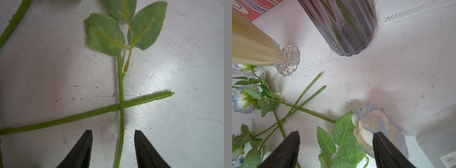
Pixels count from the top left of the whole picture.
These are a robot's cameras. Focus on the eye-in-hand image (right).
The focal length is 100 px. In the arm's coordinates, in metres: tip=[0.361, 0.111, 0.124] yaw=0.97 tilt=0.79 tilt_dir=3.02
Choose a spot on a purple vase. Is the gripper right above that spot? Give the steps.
Purple vase: pixel (339, 22)
Going straight down, the gripper lands at: (354, 126)
Offset right in the picture ≈ -0.011 m
Offset up in the picture ≈ 0.142 m
Picture right, in the arm's axes = (cos(yaw), sin(yaw)) = (cos(0.97), sin(0.97)) = (0.565, 0.825)
Picture up, in the arm's axes = (-sin(yaw), cos(yaw)) = (-0.825, 0.565)
Move = offset right * picture right + offset up * picture up = -0.011 * (0.565, 0.825) + 0.142 * (-0.825, 0.565) = (-0.123, 0.071) m
Goal = tip + move = (0.361, 0.111) + (-0.123, 0.071) = (0.238, 0.182) m
Distance to move = sqrt((-0.123)^2 + 0.071^2) = 0.142 m
Lined up (within 0.02 m)? 0.142 >= 0.02, so no
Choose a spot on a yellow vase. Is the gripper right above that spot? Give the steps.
Yellow vase: pixel (237, 42)
Going straight down, the gripper lands at: (354, 126)
Offset right in the picture ≈ -0.191 m
Offset up in the picture ≈ 0.131 m
Picture right, in the arm's axes = (cos(yaw), sin(yaw)) = (cos(0.97), sin(0.97)) = (0.565, 0.825)
Picture up, in the arm's axes = (-sin(yaw), cos(yaw)) = (-0.825, 0.565)
Move = offset right * picture right + offset up * picture up = -0.191 * (0.565, 0.825) + 0.131 * (-0.825, 0.565) = (-0.216, -0.084) m
Goal = tip + move = (0.361, 0.111) + (-0.216, -0.084) = (0.145, 0.027) m
Distance to move = sqrt((-0.216)^2 + (-0.084)^2) = 0.232 m
Lined up (within 0.02 m)? 0.232 >= 0.02, so no
